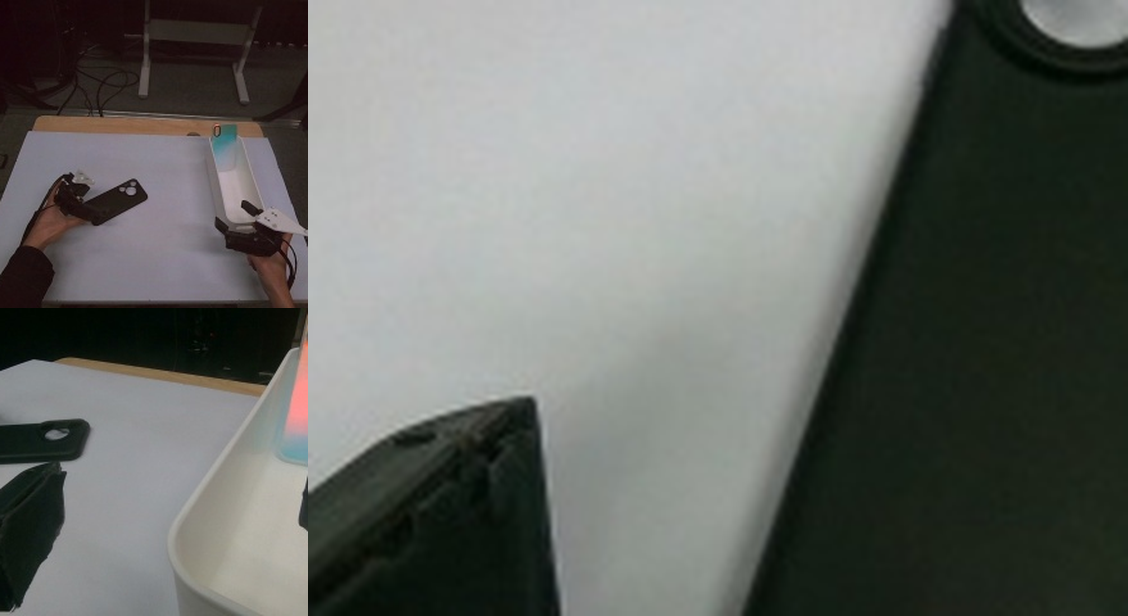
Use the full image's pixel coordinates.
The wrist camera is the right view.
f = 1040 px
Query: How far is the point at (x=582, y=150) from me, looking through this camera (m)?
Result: 0.150 m
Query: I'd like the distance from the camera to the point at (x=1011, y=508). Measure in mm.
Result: 110 mm
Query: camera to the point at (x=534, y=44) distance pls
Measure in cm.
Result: 15.9 cm
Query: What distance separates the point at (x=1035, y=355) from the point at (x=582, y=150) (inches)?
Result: 2.7 in
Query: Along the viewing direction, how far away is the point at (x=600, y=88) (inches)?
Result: 6.1 in
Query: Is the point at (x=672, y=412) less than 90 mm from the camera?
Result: No
